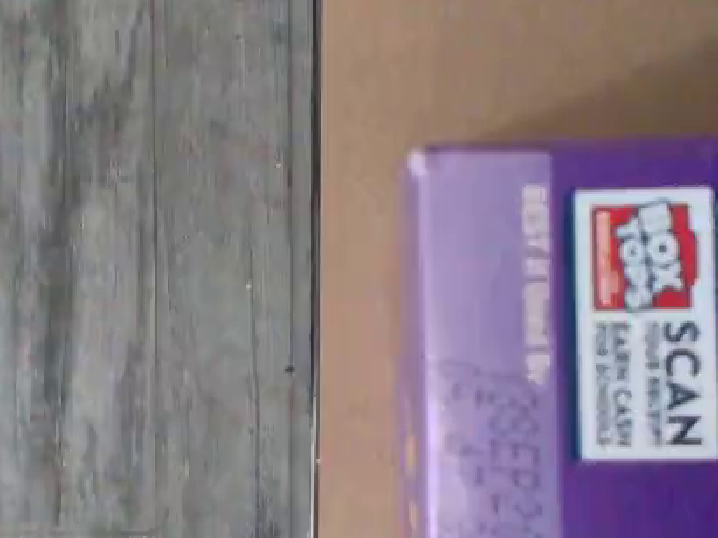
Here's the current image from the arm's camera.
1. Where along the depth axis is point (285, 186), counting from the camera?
approx. 36.7 cm
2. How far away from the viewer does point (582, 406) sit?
approx. 9.6 cm
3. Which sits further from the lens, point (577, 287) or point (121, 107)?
point (121, 107)
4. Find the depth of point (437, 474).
approx. 9.8 cm
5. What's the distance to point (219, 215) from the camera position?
approx. 36.9 cm
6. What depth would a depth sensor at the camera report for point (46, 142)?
approx. 36.7 cm
